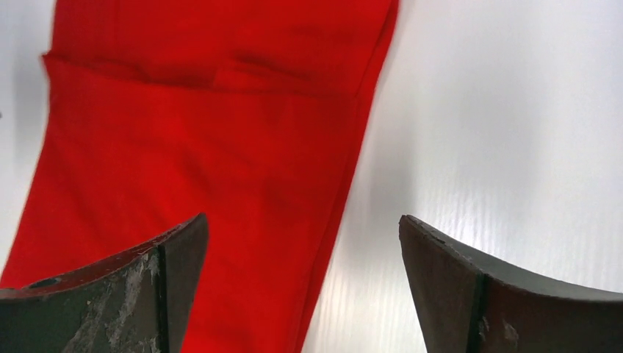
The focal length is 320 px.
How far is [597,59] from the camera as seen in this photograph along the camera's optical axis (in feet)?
0.582

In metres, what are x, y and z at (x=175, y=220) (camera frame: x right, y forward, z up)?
(-0.099, 0.229, -0.030)

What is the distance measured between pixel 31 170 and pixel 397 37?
1.017 feet

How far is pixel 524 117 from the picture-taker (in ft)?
0.608

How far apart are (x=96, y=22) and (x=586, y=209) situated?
1.177ft

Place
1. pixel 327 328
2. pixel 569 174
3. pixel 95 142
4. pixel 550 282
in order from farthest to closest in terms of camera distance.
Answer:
pixel 95 142 → pixel 327 328 → pixel 569 174 → pixel 550 282

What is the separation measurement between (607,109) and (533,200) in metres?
0.063

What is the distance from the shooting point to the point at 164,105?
23.0 cm

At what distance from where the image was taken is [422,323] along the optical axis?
120 mm

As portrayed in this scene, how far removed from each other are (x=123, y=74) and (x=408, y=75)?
0.683ft

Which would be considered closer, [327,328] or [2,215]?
[327,328]

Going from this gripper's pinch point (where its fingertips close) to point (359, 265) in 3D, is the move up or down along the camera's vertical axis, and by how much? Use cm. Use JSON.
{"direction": "down", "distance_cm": 3.6}

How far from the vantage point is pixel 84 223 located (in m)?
0.246

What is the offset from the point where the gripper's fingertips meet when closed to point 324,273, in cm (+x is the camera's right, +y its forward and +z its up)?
(1.2, 6.0, -4.2)

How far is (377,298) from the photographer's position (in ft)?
0.670

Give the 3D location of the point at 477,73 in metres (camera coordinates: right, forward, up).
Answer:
(0.101, 0.191, 0.064)

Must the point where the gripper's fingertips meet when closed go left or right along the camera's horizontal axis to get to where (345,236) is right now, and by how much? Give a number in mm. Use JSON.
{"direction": "right", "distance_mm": 26}

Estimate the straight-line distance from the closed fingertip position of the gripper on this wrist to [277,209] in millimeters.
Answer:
69

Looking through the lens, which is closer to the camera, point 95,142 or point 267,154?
point 267,154

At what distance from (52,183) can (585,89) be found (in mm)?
377

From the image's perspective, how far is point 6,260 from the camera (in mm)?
255

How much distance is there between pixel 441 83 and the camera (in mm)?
195

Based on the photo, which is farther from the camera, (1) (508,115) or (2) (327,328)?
(2) (327,328)

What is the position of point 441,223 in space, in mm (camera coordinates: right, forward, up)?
(80, 195, -27)

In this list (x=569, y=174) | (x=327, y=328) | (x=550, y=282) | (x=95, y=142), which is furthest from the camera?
(x=95, y=142)

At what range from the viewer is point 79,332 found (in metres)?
0.064

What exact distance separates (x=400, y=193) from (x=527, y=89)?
0.095m
